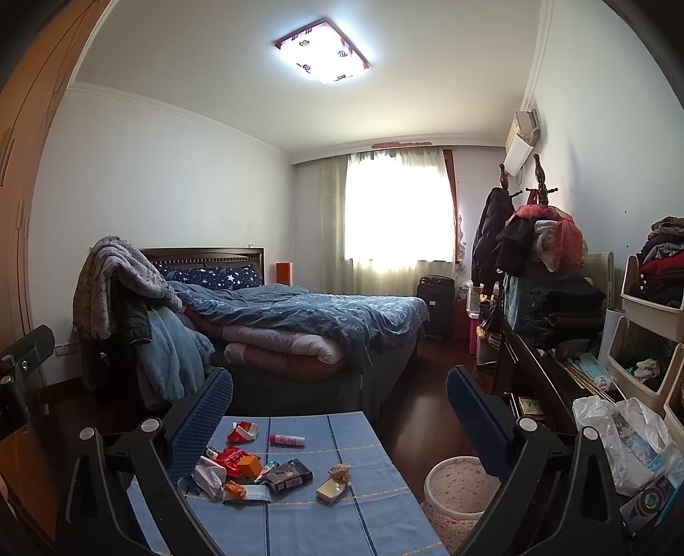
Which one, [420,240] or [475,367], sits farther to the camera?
[420,240]

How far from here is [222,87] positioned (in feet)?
5.715

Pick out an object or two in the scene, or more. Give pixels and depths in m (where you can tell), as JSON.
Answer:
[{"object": "pale box", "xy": [330, 489], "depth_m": 0.394}, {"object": "dark dresser", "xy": [538, 377], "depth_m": 0.643}, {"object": "pink dotted trash bin", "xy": [458, 495], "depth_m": 0.553}, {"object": "coat rack", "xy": [540, 175], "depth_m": 1.290}, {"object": "dark box", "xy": [289, 474], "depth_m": 0.421}, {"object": "plastic bag", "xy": [629, 445]}]

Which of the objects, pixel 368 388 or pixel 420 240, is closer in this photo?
pixel 368 388

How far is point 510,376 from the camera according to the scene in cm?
103.8

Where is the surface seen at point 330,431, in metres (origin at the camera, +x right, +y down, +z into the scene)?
(-0.018, 0.361, 0.622)

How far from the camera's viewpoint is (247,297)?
227.8 cm

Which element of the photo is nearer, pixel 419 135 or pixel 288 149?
pixel 419 135

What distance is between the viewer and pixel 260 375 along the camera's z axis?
100.4 centimetres

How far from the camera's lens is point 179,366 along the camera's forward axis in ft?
2.690

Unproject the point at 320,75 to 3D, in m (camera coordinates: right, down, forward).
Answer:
(-0.145, -1.835, 1.639)

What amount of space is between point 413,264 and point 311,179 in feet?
6.689

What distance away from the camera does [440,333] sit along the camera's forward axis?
9.423 feet

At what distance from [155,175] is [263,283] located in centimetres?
192.7

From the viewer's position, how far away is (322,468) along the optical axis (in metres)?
0.476

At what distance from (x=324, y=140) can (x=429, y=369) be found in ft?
10.654

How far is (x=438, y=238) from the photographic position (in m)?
3.079

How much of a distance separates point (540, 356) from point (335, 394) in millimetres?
772
